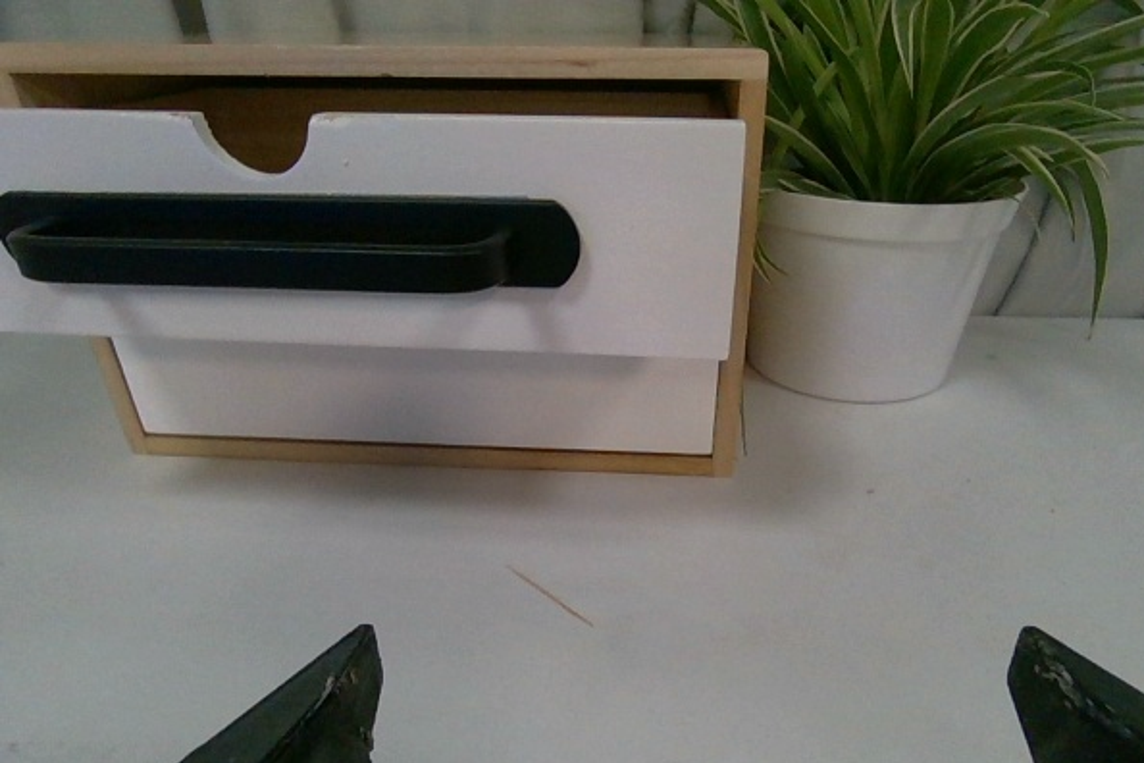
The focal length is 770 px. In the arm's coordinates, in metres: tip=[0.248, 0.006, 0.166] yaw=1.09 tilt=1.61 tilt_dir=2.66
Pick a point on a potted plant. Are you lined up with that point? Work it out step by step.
Potted plant: pixel (877, 289)
Spot straight below the gripper: below the image
Error right in the image ≈ 0.148 m
Error up in the image ≈ 0.382 m
Image right, in the arm's axes = (cos(yaw), sin(yaw)) = (cos(1.09), sin(1.09)) = (0.462, 0.887)
Image up, in the arm's axes = (-sin(yaw), cos(yaw)) = (-0.887, 0.462)
Move = error right · image right + error up · image up = 0.148 · (0.462, 0.887) + 0.382 · (-0.887, 0.462) = (-0.270, 0.308) m
Goal = tip + move = (0.248, 0.006) + (-0.270, 0.308) = (-0.022, 0.314) m
Distance to move = √((-0.270)² + 0.308²) = 0.410 m
Lined up (within 0.02 m)? 0.410 ≥ 0.02, so no
